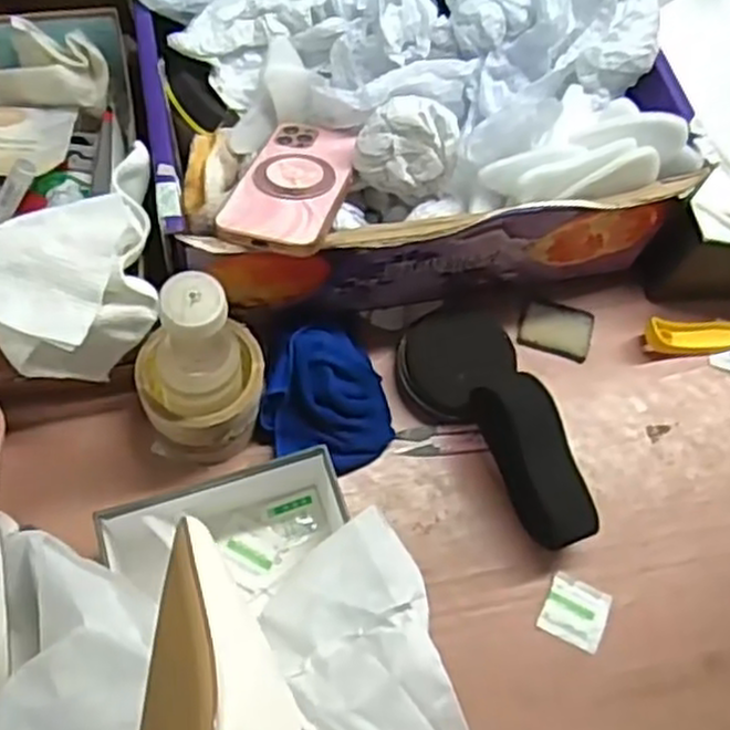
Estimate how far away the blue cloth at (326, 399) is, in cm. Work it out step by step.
Opposite edges: (337, 327), (337, 475)
Physical size across the view ≈ 11.3 cm
Size in the image = 475 - 327 = 148 px
Focal length ≈ 820 px
Depth = focal length · physical size / size in the image = 820 · 11.3 / 148 = 62.6 cm
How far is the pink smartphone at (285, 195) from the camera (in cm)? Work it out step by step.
Opposite edges: (319, 127), (263, 248)
Physical size across the view ≈ 9.5 cm
Size in the image = √((319 - 263)² + (248 - 127)²) = 133 px
Depth = focal length · physical size / size in the image = 820 · 9.5 / 133 = 58.6 cm
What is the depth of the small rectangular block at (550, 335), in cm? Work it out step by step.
Opposite edges: (519, 319), (591, 340)
Physical size across the view ≈ 6.4 cm
Size in the image = √((591 - 519)² + (340 - 319)²) = 75 px
Depth = focal length · physical size / size in the image = 820 · 6.4 / 75 = 70.0 cm
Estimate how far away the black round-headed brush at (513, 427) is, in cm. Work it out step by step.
Opposite edges: (423, 319), (578, 541)
Physical size across the view ≈ 20.4 cm
Size in the image = √((578 - 423)² + (541 - 319)²) = 271 px
Depth = focal length · physical size / size in the image = 820 · 20.4 / 271 = 61.7 cm
